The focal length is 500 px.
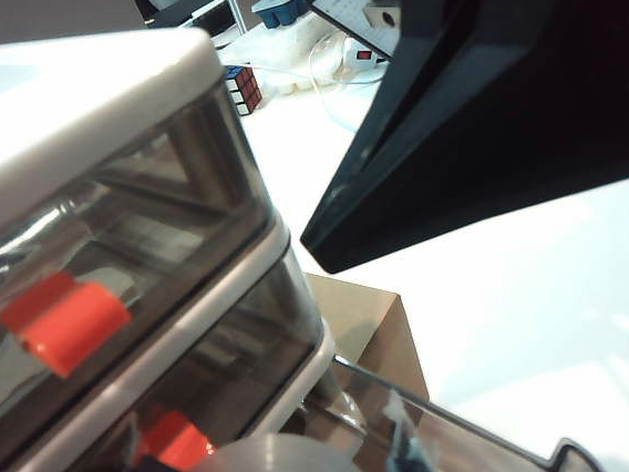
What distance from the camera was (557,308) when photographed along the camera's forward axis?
1.072 feet

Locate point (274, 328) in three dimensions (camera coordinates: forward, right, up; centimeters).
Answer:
(15.9, -1.3, -2.9)

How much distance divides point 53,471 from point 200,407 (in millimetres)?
41

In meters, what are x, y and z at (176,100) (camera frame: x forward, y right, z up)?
(0.113, -0.031, 0.030)

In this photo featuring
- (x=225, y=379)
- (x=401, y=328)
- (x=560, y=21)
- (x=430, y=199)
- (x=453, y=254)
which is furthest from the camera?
(x=453, y=254)

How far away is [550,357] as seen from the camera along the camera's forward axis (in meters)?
0.301

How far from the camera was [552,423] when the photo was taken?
271 millimetres

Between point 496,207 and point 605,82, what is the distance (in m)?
0.032

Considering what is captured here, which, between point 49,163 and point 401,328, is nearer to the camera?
point 49,163

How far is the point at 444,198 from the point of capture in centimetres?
11.1

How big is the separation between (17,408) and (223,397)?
5.7cm

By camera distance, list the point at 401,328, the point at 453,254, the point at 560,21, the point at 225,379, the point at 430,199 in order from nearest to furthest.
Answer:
the point at 560,21 → the point at 430,199 → the point at 225,379 → the point at 401,328 → the point at 453,254

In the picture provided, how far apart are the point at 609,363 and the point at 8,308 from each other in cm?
30.2

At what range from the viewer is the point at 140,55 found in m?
0.115

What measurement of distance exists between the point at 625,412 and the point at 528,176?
222 millimetres

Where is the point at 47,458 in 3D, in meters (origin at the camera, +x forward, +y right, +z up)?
(0.106, -0.057, -0.047)

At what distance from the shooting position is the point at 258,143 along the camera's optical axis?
0.661 meters

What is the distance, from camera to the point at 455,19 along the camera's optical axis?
112mm

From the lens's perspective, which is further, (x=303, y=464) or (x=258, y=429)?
(x=258, y=429)

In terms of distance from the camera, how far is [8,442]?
0.333 ft

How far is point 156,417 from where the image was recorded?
128mm

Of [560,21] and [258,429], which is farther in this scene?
[258,429]

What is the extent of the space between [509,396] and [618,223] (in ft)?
0.551
